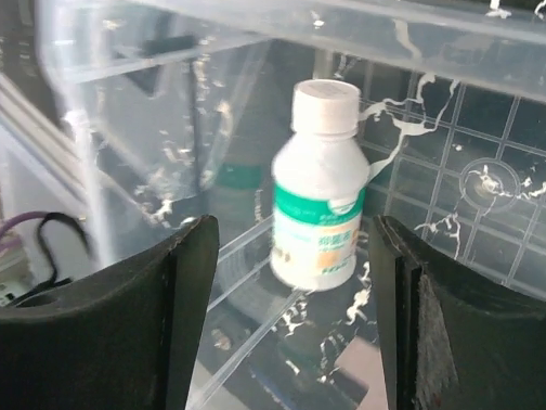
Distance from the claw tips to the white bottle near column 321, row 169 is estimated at 4.6 centimeters.
